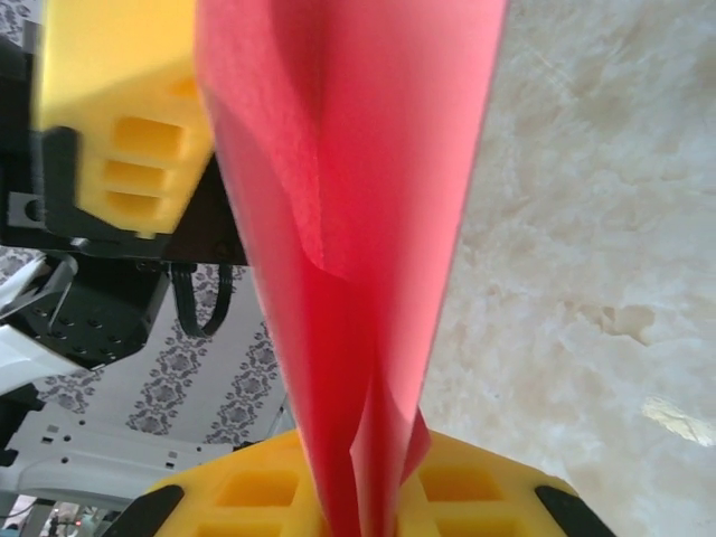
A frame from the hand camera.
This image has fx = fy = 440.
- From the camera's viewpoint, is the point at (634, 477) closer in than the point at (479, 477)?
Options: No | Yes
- No
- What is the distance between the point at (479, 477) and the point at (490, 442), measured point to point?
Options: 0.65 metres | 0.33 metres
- 0.33 metres
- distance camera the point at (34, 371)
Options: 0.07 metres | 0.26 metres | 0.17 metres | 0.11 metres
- 0.26 metres
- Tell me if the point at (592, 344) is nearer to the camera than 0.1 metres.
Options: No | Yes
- No
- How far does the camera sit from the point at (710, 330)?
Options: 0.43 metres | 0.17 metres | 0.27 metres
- 0.27 metres
